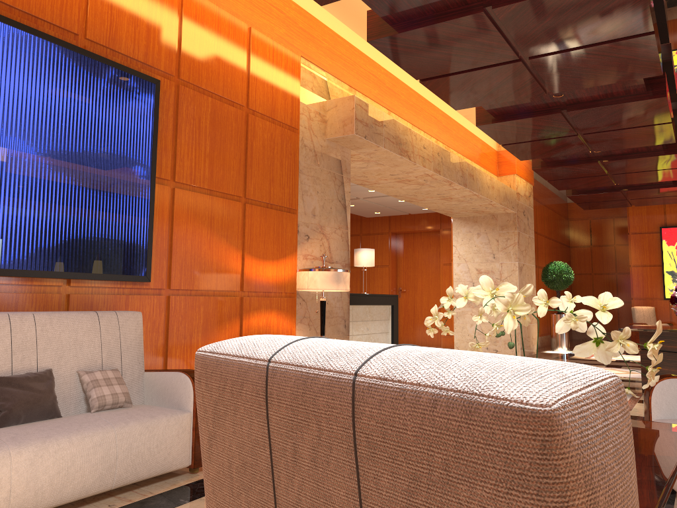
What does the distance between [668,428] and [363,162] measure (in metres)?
5.22

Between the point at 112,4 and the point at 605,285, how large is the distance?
1587cm

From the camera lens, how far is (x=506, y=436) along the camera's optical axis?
403 millimetres

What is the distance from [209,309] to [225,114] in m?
1.61

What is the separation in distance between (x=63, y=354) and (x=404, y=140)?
192 inches

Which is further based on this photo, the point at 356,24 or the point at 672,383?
the point at 356,24

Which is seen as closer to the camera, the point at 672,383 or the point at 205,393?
the point at 205,393

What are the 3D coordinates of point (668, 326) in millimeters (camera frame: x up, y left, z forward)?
(-1187, -4090, 7256)

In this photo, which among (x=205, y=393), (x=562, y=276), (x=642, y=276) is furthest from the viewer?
(x=642, y=276)

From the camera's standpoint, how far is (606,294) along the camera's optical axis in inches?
76.4

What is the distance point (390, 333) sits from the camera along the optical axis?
10.7m

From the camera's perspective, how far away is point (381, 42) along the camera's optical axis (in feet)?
17.0

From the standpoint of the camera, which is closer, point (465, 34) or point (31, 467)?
point (31, 467)

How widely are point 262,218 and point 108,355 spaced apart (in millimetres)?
2078

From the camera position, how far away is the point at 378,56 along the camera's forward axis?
7436mm

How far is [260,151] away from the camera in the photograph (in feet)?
17.2

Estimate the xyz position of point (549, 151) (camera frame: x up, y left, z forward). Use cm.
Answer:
(119, -316, 879)

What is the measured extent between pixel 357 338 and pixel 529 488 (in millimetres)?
9465

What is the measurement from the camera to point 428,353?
52 centimetres

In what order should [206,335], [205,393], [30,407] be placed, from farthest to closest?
[206,335] > [30,407] > [205,393]

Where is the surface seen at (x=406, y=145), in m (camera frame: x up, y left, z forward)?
(1.04, -0.83, 7.14)

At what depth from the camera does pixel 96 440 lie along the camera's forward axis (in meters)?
2.87

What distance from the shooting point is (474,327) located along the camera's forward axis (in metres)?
11.5
